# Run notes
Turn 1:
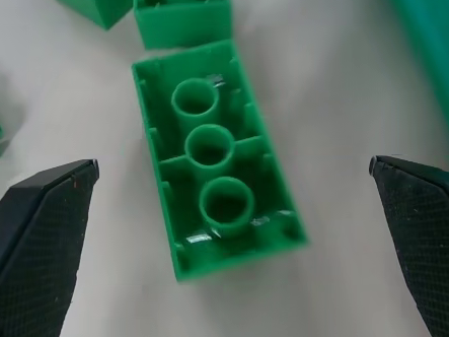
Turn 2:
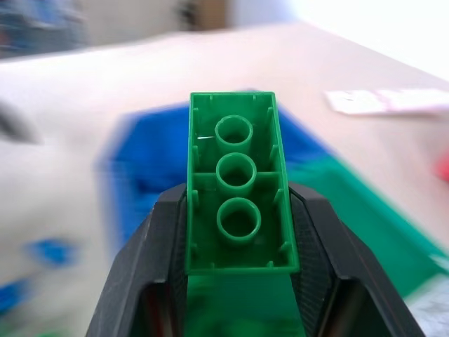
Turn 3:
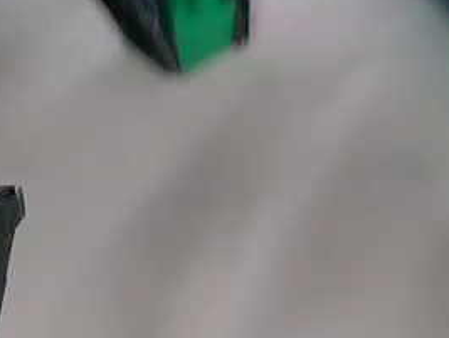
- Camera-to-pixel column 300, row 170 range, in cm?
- 21.2 cm
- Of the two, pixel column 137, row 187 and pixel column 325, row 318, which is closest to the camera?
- Pixel column 325, row 318
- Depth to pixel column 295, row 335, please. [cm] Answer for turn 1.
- 10.6 cm
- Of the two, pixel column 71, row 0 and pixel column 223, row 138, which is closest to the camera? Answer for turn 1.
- Pixel column 223, row 138
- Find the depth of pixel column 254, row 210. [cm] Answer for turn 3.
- 20.1 cm
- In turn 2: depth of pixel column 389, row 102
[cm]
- 41.4 cm
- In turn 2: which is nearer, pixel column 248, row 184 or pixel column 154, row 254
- Pixel column 154, row 254
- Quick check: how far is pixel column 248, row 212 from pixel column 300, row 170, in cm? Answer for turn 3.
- 2.3 cm
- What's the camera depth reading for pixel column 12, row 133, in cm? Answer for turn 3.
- 22.1 cm
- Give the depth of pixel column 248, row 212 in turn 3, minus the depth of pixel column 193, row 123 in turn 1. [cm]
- 9.3 cm
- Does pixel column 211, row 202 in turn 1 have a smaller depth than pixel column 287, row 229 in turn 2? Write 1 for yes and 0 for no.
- 0
